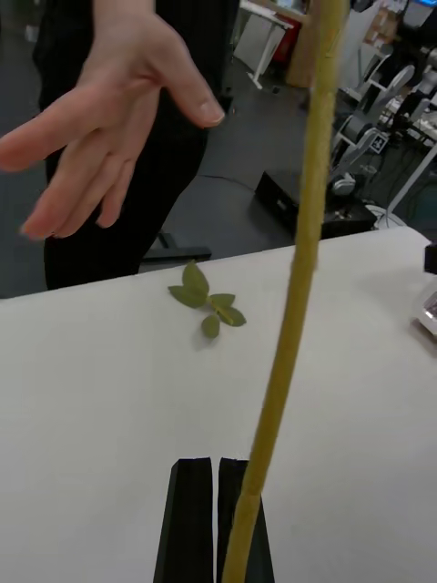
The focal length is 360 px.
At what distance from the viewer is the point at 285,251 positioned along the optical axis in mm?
716

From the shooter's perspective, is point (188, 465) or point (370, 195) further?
point (370, 195)

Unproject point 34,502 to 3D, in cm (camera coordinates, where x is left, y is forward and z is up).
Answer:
(15.7, 30.4, -18.2)

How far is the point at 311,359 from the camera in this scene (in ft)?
1.744

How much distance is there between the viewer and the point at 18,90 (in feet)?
8.038

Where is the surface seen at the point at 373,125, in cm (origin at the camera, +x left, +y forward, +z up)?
(-91.2, 205.4, 96.8)

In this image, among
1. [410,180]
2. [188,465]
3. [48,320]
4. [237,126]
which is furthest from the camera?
[237,126]

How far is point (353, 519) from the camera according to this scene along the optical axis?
382 mm

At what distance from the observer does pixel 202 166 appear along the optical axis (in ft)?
8.509

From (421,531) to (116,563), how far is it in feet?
1.096

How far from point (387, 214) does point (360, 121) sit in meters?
0.883

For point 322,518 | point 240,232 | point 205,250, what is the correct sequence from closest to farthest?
point 322,518, point 205,250, point 240,232

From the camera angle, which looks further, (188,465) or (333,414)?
(333,414)

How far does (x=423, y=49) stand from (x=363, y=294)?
180.4 cm

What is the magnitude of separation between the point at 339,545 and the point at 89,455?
0.268 m

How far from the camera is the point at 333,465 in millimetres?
420

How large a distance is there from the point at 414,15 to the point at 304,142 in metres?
1.999

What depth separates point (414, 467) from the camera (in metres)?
0.455

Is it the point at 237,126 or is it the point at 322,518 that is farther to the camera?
the point at 237,126

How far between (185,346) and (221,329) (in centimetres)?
6.7

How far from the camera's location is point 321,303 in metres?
0.635

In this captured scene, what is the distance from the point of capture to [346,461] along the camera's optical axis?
43.0 centimetres

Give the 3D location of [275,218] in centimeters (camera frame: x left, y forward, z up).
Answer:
(-39.3, 239.0, 49.3)
